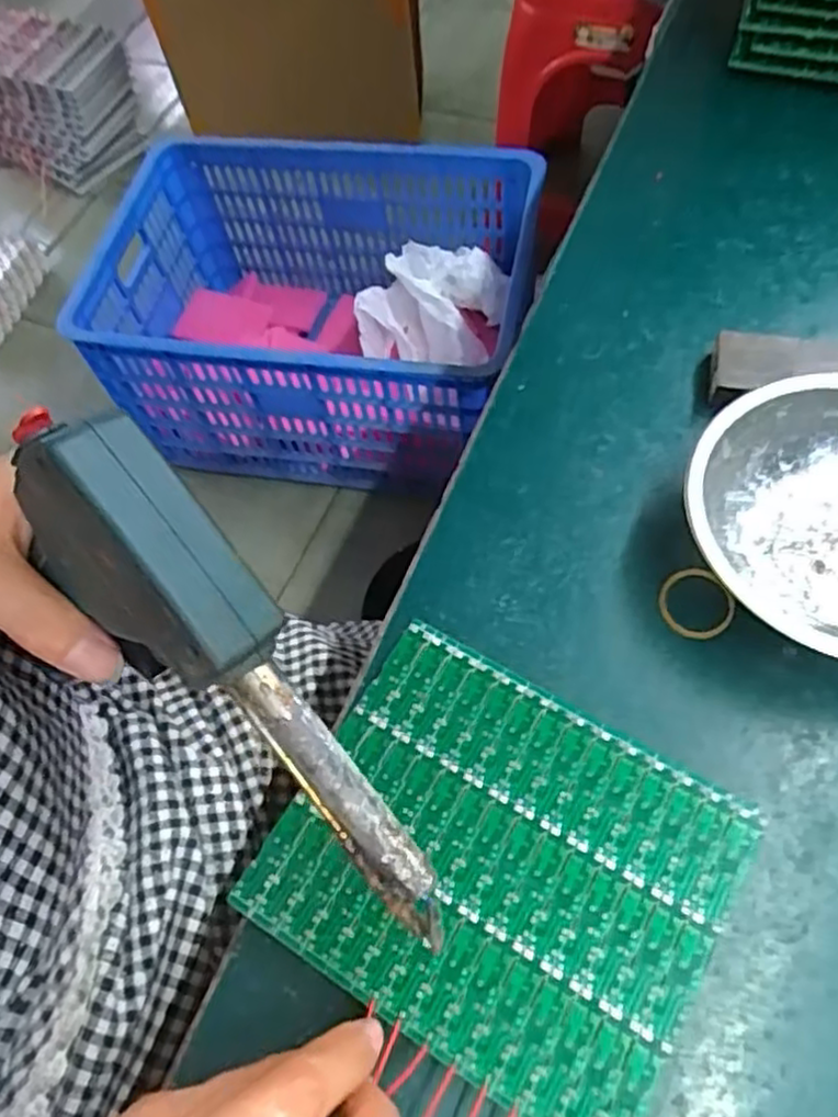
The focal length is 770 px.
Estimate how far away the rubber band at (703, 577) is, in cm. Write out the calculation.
Edge pixels: (657, 604), (735, 604)
Physical size: about 3.3 cm
Apparent size = 735 - 657 = 78 px
Depth = focal length * physical size / apparent size = 770 * 3.3 / 78 = 32.6 cm
